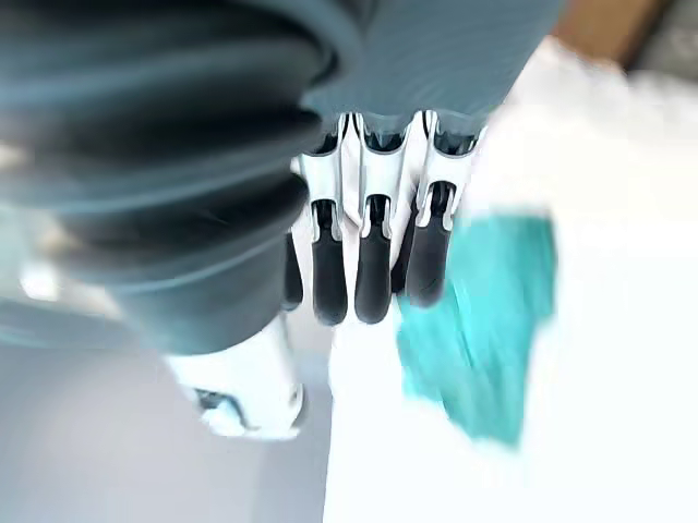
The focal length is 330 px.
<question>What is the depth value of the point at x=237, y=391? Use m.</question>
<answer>0.099m</answer>
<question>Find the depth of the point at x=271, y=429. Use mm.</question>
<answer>120mm</answer>
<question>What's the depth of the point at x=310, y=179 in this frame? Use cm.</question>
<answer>14.5cm</answer>
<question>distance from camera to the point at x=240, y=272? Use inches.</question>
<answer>2.9in</answer>
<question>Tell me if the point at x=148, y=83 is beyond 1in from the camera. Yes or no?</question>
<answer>yes</answer>
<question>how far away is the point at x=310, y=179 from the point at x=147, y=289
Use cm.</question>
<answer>9.7cm</answer>
